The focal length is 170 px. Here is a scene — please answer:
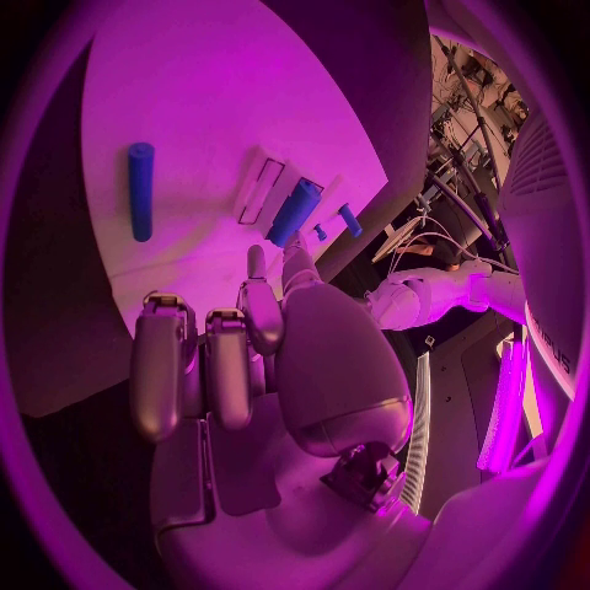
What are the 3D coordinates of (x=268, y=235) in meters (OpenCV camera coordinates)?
(-0.022, -0.048, 0.165)

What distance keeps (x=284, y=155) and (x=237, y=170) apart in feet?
0.133

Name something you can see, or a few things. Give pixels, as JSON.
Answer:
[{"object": "blue cylinder", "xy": [140, 191]}]

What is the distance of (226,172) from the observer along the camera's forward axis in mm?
102

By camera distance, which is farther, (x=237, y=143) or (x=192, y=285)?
(x=192, y=285)

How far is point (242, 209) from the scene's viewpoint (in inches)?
5.03

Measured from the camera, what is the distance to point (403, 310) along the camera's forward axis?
0.296 metres

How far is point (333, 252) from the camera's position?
471mm

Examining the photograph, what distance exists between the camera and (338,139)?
13.2 cm

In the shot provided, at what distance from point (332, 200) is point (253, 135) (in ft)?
0.482

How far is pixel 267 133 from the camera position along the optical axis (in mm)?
95

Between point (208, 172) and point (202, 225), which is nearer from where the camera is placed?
point (208, 172)

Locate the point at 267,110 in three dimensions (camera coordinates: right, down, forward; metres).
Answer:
(-0.015, -0.095, 0.081)

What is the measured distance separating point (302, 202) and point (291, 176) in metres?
0.021

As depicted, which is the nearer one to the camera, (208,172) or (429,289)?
(208,172)

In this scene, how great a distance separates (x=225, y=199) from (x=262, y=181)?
1.29 inches

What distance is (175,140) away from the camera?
0.208ft

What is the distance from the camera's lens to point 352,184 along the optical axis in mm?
210
